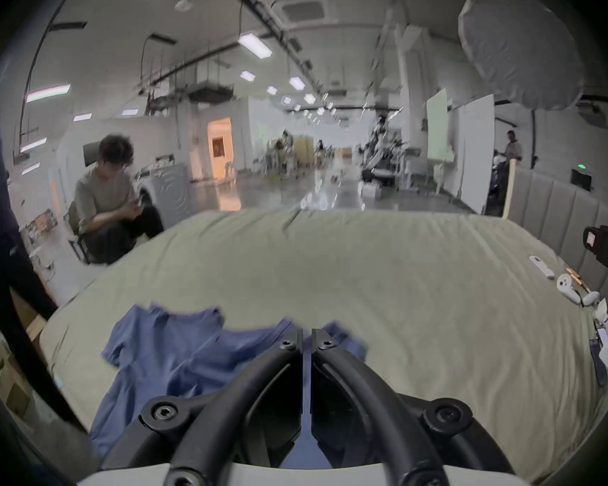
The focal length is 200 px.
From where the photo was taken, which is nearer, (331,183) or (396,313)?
(396,313)

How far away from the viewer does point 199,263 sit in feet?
1.754

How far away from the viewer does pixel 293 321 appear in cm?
34.8

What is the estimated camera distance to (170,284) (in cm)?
45.4

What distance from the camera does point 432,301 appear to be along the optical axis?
358 millimetres

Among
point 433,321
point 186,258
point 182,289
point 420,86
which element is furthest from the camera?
point 420,86

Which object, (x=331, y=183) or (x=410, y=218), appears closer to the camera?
(x=410, y=218)

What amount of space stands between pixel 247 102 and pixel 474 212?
6931 millimetres

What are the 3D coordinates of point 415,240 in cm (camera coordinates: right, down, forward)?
(35.8, -0.7, 58.2)

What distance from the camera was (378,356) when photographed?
27.1 centimetres

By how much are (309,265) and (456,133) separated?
406.3cm

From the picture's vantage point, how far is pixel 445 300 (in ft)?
1.159

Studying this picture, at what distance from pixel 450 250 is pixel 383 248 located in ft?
0.760

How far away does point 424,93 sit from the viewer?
383.5 centimetres

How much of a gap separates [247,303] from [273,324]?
8.4 cm

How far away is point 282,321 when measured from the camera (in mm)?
340

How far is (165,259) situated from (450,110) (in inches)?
177.92

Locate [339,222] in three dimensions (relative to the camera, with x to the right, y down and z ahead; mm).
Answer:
(132, -76, 730)

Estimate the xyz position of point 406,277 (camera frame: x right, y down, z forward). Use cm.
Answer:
(24.4, 8.2, 43.4)

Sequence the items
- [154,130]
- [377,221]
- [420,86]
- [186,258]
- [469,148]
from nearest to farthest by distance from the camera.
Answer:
[186,258] → [377,221] → [469,148] → [420,86] → [154,130]

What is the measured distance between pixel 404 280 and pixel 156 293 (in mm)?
623

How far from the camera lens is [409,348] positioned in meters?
0.275

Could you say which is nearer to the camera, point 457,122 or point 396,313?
point 396,313
